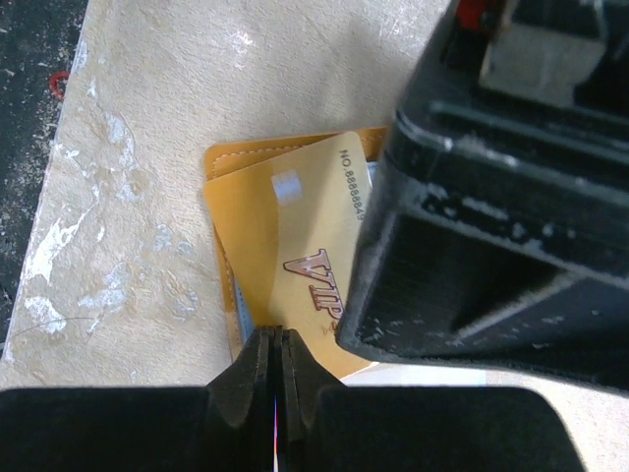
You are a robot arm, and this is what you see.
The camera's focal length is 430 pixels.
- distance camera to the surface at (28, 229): 14.1 centimeters
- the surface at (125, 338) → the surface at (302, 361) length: 7.4 centimeters
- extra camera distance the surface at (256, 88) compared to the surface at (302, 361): 3.7 centimeters
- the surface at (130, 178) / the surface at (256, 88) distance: 5.0 centimeters
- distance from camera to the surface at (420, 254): 6.6 centimeters
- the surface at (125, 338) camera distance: 14.2 centimeters
